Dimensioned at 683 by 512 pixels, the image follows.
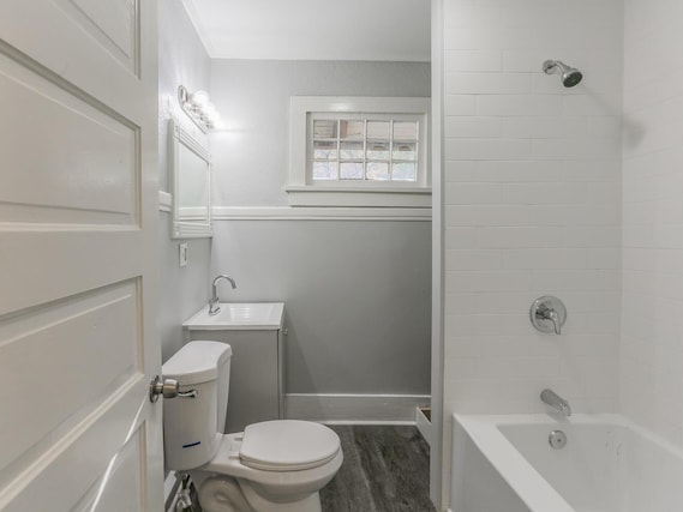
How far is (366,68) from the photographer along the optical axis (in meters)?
2.76

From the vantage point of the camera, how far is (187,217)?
6.80 feet

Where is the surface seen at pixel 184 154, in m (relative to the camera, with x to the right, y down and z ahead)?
(-0.79, -0.51, 2.01)

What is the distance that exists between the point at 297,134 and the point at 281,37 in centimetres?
58

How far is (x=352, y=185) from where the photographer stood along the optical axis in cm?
276

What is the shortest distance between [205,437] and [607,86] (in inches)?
83.4

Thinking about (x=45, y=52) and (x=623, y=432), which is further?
(x=623, y=432)

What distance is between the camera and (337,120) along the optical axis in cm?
282

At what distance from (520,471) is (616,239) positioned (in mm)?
1032

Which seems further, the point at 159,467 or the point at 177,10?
the point at 177,10

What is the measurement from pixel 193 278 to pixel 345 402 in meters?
1.33

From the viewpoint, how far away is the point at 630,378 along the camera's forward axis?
5.47ft

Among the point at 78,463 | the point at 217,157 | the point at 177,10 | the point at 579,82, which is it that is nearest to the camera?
the point at 78,463

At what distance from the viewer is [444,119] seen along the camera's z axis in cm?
165

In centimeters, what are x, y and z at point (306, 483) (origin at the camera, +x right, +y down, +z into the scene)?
(-13, 85, 151)

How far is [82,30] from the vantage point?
2.05 ft

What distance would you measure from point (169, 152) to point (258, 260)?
1.05 metres

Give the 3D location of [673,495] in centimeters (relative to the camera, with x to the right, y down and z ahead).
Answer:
(113, 82, 140)

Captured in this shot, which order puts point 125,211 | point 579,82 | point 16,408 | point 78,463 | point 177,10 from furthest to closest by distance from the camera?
point 177,10
point 579,82
point 125,211
point 78,463
point 16,408

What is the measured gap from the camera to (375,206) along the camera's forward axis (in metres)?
2.77

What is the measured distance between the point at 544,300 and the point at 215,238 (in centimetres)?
199

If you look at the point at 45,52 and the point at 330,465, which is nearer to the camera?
the point at 45,52

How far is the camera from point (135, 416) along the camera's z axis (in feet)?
2.70
